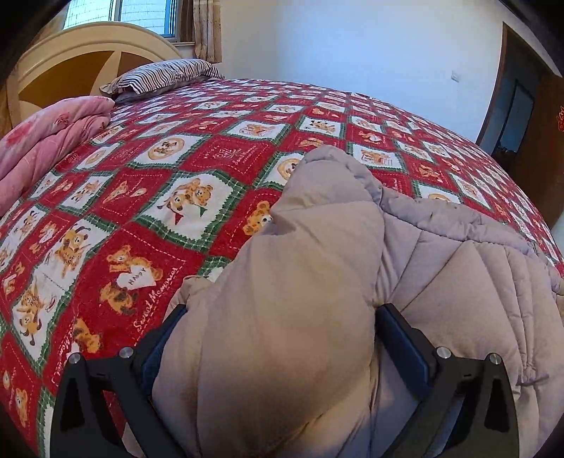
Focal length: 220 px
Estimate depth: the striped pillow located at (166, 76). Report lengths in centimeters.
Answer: 65.1 cm.
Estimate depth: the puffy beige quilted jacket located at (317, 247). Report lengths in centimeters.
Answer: 9.6 cm.
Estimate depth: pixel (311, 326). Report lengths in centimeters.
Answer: 7.7 cm.
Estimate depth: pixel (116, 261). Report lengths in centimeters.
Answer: 12.9 cm.
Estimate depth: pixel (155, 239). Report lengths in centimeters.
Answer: 15.4 cm.
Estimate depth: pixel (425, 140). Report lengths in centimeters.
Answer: 44.5 cm.
